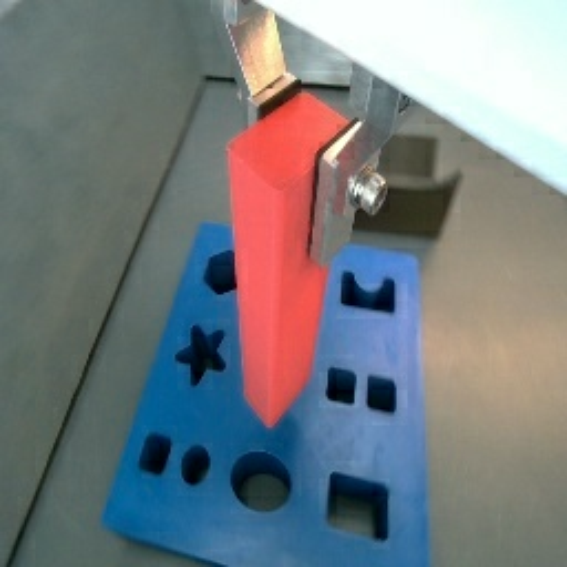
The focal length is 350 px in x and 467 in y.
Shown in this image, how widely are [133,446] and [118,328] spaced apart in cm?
13.8

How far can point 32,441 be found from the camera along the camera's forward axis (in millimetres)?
304

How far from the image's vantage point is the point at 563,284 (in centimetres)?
38.4

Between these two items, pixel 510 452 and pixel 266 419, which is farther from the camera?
pixel 510 452

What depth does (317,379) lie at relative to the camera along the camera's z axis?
0.293 meters

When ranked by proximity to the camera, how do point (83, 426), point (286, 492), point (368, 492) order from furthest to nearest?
point (83, 426) → point (286, 492) → point (368, 492)

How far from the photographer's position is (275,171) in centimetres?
12.1

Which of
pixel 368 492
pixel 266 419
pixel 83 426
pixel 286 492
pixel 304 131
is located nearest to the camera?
pixel 304 131

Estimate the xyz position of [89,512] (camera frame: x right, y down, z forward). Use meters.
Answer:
(-0.163, 0.148, 0.298)

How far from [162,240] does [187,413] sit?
209 mm

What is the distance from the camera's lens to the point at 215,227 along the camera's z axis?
1.242 feet

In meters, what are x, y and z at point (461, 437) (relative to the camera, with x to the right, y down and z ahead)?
(0.169, 0.104, 0.315)

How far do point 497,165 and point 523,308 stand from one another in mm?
182

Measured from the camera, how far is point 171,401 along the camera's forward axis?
0.948 ft

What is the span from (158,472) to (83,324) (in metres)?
0.149

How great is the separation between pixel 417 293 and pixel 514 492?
14.9 cm

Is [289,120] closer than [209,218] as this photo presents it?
Yes

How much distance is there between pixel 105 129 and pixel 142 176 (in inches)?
2.70

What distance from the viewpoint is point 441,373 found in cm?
34.4

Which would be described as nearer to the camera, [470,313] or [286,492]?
[286,492]

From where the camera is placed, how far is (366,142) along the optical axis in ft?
0.380

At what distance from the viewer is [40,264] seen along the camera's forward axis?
0.320 metres

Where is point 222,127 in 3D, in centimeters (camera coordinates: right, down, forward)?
(-8.5, -18.6, 54.2)
